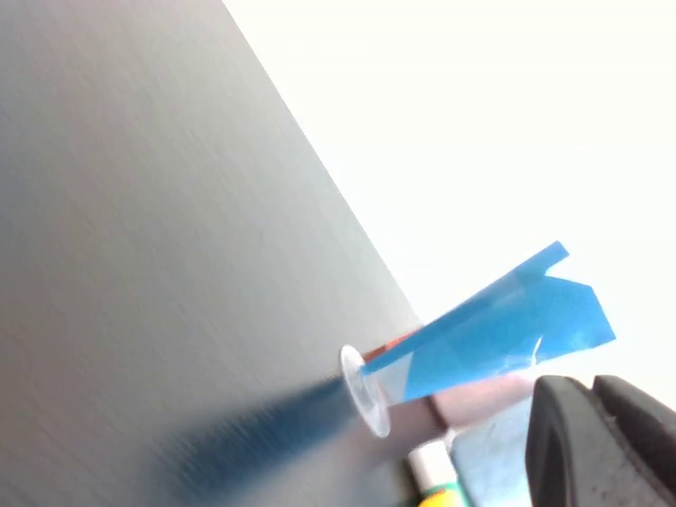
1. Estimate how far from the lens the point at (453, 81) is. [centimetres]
60.4 cm
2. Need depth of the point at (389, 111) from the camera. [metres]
0.620 m
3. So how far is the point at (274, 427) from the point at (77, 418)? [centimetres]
9.5 cm
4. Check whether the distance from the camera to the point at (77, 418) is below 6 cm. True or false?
false
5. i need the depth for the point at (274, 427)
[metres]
0.219 m
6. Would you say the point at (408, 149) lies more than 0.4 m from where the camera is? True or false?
true
